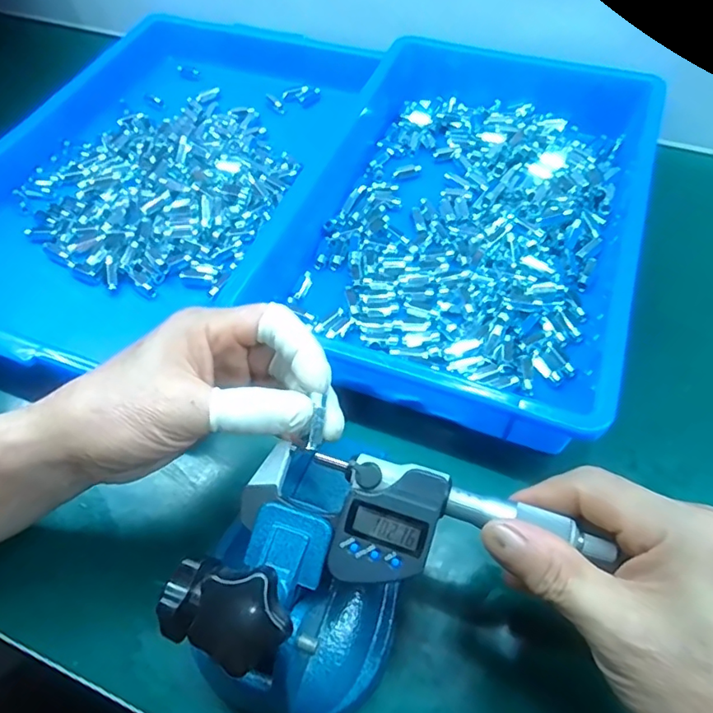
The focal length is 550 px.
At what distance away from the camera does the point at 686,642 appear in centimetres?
19.4

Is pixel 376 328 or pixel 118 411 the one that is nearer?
pixel 118 411

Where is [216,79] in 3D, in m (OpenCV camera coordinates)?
(-0.153, -0.304, 0.602)

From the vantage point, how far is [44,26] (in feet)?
2.274

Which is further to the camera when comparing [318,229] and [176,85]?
[176,85]

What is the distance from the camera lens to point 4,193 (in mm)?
491

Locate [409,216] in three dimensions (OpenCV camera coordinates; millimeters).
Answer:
(45, -118, 465)

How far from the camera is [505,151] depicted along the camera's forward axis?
0.496 meters

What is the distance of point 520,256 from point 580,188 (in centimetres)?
8.3

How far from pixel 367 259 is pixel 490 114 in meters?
0.211

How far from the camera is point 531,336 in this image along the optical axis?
0.390 meters

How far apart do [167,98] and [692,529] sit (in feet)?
2.017

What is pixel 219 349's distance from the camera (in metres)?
0.273

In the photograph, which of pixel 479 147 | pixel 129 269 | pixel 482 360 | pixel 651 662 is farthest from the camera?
pixel 479 147

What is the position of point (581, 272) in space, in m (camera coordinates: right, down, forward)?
(0.174, -0.064, 0.423)

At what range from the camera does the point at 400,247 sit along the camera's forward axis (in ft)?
1.462

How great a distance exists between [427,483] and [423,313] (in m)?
0.187

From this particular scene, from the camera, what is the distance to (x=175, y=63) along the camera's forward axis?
0.606m

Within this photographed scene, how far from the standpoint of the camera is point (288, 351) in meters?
0.271

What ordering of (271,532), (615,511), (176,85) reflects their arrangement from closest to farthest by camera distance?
(615,511), (271,532), (176,85)

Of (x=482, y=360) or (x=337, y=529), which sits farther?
(x=482, y=360)

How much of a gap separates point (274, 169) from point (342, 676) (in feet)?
1.331

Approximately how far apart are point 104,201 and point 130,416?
1.031 ft
